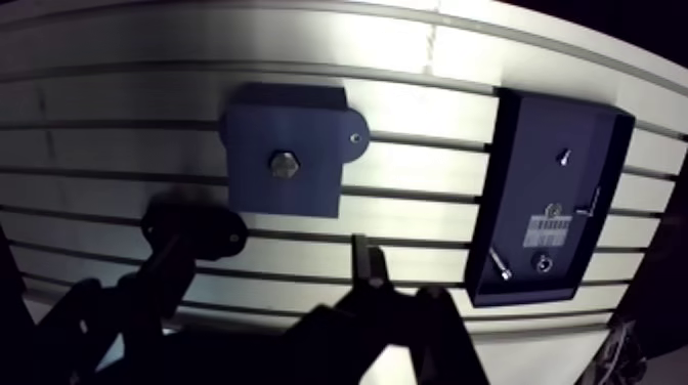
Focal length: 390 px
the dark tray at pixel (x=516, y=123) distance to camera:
27.2 centimetres
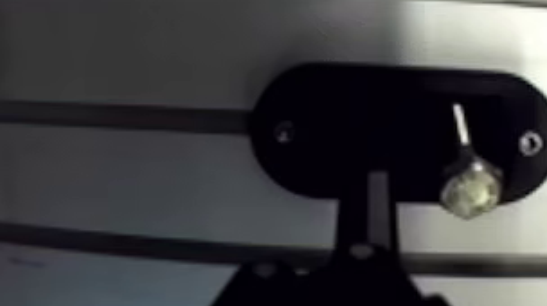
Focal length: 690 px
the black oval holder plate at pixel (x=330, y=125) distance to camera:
22.3 centimetres
